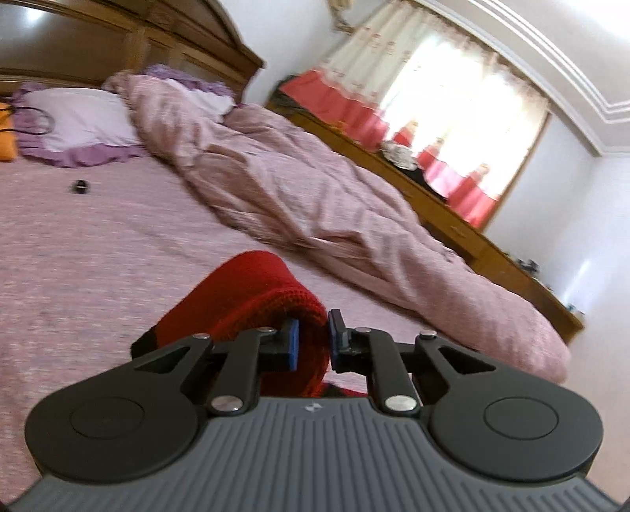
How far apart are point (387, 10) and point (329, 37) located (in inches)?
25.88

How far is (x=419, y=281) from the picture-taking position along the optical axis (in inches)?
26.89

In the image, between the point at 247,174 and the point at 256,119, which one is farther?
the point at 256,119

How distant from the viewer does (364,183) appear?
44.63 inches

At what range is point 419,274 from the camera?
680 mm

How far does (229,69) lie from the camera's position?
1456mm

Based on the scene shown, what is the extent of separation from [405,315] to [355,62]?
242.2 cm

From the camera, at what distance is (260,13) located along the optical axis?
1.375 meters

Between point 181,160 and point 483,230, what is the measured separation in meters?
2.714

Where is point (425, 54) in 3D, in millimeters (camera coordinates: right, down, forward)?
(1033, -1842, 2191)

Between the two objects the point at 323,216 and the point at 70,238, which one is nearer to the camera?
the point at 70,238

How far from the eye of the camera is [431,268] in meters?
0.680

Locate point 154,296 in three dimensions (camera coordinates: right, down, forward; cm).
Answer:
(-20.5, 5.9, 33.0)

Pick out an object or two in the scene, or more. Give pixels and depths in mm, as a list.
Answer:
- rumpled pink duvet [315,197]: 695 mm
- wooden headboard [197,36]: 1089 mm
- pillow [79,119]: 473 mm
- low wooden cabinet [453,205]: 2420 mm

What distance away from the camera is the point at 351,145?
228.5 centimetres

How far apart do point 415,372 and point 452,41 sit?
124.17 inches

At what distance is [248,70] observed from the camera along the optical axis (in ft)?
5.527

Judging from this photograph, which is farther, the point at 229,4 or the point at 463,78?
the point at 463,78
